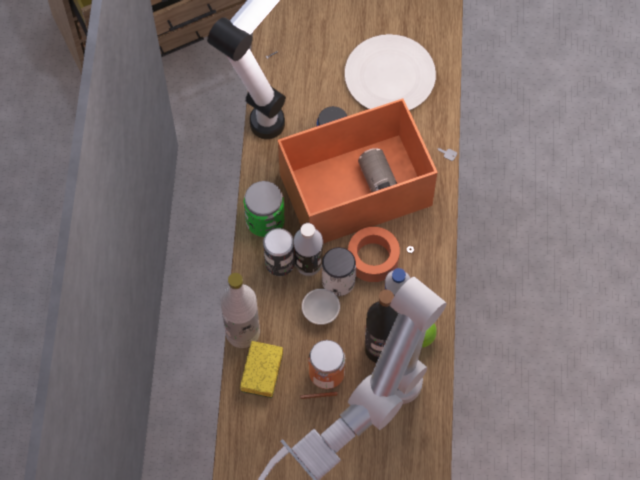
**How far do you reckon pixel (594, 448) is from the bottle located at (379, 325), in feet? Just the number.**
4.2

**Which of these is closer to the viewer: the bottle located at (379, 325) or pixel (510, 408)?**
bottle located at (379, 325)

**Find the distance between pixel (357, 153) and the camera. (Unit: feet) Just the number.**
11.6

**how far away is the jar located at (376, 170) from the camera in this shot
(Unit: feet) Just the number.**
11.3

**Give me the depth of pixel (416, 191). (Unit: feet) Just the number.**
11.1

